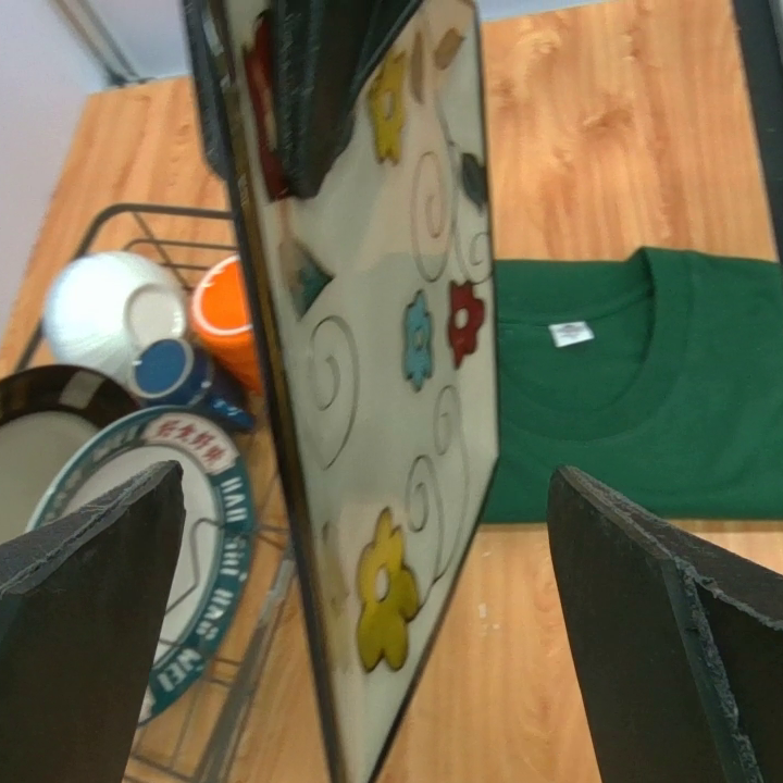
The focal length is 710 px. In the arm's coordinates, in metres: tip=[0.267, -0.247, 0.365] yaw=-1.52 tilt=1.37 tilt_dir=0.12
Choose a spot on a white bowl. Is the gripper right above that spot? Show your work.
White bowl: pixel (102, 311)
Where the gripper would land: (543, 673)
Error right in the picture ~ -0.281 m
Error up in the picture ~ 0.244 m
Picture right, in the arm's axes = (cos(yaw), sin(yaw)) = (cos(-1.52), sin(-1.52)) = (0.051, -0.999)
Picture up, in the arm's axes = (-sin(yaw), cos(yaw)) = (0.999, 0.051)
Move = error right * picture right + error up * picture up = -0.281 * (0.051, -0.999) + 0.244 * (0.999, 0.051) = (0.229, 0.293) m
New position = tip + move = (0.267, -0.247) + (0.229, 0.293) = (0.496, 0.046) m
Length of the move = sqrt(0.229**2 + 0.293**2) = 0.372 m
Lined up (within 0.02 m)? 0.372 >= 0.02, so no
